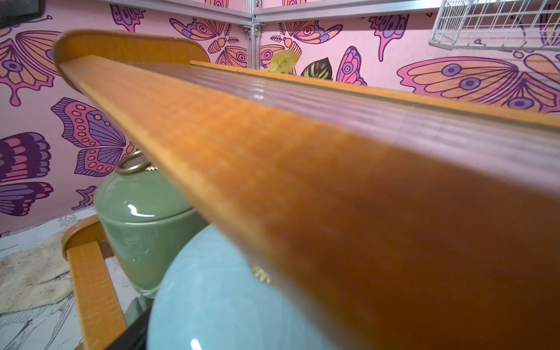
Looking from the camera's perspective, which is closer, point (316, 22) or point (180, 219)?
point (180, 219)

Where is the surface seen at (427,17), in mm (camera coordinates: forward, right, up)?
(354, 275, 260)

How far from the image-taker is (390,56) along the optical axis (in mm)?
410

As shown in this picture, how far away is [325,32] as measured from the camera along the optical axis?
19.27 inches

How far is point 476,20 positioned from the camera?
0.995ft

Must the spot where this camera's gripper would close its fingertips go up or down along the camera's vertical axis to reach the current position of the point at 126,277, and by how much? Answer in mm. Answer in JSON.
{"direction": "down", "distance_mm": 27}

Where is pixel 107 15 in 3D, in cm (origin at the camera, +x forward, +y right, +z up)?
(40.9, -35.0, 30.4)

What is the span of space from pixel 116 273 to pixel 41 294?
256mm

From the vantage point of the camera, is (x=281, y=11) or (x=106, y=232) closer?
(x=106, y=232)

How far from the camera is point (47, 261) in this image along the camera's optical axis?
321 millimetres

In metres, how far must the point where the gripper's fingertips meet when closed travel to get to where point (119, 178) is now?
0.110

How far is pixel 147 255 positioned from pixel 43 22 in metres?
0.516

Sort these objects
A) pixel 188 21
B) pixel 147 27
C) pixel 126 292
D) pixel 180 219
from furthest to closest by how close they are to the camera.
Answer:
pixel 188 21 → pixel 147 27 → pixel 126 292 → pixel 180 219

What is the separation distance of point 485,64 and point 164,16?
25.84 inches

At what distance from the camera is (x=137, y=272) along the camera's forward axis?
0.130 meters

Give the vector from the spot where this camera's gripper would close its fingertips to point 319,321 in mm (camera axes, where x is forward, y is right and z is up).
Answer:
(-67, 6, 31)

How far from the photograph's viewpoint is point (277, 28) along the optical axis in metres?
0.585

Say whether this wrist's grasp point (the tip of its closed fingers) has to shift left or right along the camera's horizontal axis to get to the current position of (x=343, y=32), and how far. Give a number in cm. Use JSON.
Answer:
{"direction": "right", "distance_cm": 15.9}

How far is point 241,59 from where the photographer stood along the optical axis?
2.138 ft

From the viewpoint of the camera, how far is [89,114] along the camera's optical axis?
44.4 centimetres

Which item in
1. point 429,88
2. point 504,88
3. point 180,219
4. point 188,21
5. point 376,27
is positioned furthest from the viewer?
point 188,21

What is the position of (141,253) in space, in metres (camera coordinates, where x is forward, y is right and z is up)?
(0.119, -0.081, -0.046)

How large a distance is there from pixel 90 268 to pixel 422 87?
0.545 m

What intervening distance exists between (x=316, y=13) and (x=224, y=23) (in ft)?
0.899

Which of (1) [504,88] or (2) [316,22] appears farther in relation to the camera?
(2) [316,22]

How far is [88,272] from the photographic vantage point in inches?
5.94

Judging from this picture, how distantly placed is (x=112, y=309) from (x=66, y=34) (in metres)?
0.171
